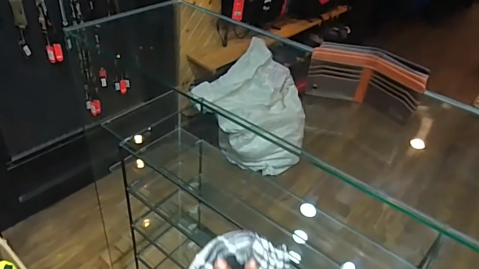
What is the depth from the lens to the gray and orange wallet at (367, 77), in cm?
72.3
